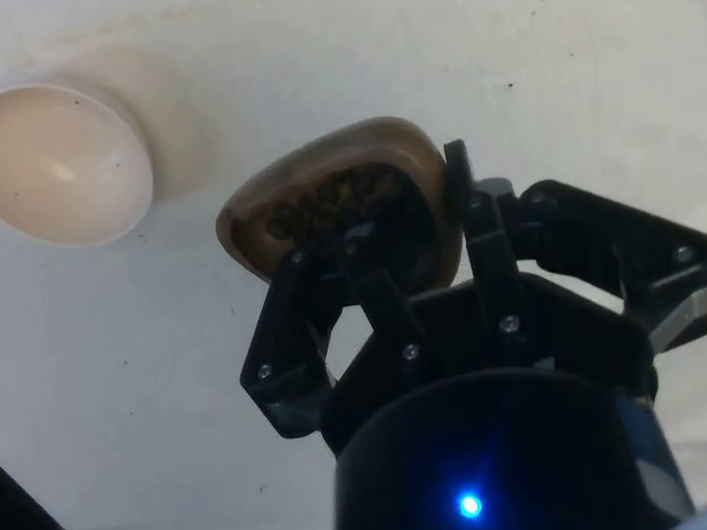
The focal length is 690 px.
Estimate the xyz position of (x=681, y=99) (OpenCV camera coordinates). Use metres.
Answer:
(0.236, -0.119, 0.506)

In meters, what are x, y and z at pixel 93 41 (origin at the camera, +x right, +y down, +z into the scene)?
(-0.170, -0.146, 0.461)

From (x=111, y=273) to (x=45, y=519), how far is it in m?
0.356

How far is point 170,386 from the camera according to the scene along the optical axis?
0.651 meters

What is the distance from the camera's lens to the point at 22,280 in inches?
22.46

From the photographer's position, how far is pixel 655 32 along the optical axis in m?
0.476

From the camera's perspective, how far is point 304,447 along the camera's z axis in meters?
0.713

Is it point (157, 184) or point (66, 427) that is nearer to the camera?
point (157, 184)

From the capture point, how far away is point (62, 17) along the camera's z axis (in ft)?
1.477

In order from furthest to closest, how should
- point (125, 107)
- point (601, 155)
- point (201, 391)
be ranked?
1. point (201, 391)
2. point (601, 155)
3. point (125, 107)

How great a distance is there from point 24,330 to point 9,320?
0.015 meters

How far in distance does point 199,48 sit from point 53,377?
0.344 m

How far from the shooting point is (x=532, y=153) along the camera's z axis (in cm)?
52.6

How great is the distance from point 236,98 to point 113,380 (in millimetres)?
305

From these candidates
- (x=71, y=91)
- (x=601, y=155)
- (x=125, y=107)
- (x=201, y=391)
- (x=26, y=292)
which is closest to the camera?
(x=71, y=91)

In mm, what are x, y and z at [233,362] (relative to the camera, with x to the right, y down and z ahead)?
(-110, 90, 638)

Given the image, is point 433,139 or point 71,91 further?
point 433,139

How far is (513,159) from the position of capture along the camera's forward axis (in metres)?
0.528

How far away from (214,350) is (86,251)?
0.141 m

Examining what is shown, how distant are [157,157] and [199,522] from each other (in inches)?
17.89

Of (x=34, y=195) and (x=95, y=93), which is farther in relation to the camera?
(x=34, y=195)

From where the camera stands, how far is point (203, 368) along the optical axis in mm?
639

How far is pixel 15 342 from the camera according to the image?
1.998 ft
